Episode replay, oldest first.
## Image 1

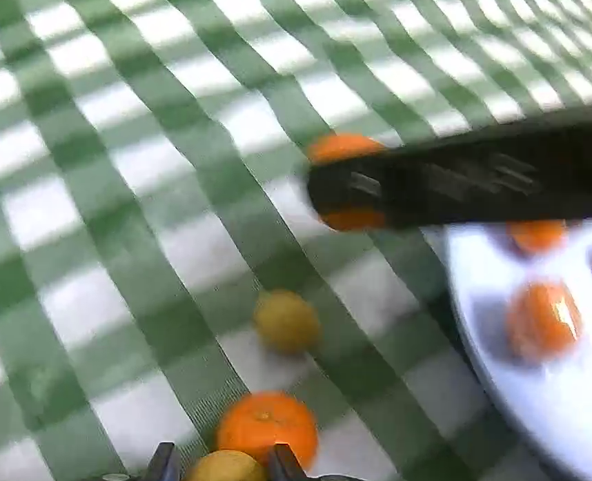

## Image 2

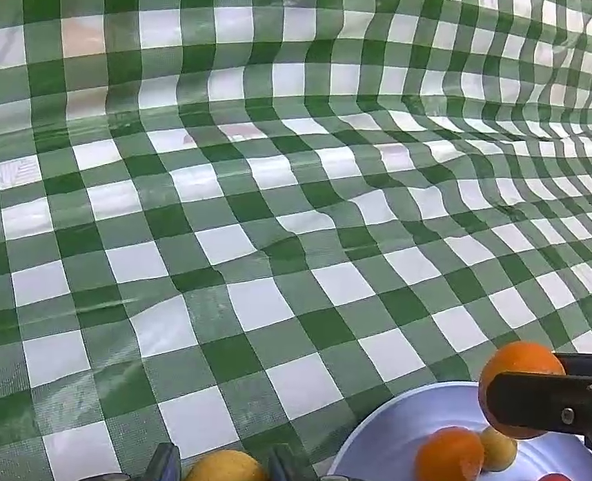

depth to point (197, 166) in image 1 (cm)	25.7
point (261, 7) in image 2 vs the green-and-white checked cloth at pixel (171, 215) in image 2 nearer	green-and-white checked cloth at pixel (171, 215) in image 2
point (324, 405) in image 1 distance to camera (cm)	20.5
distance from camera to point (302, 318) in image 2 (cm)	29.9
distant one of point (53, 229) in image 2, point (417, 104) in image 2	point (417, 104) in image 2
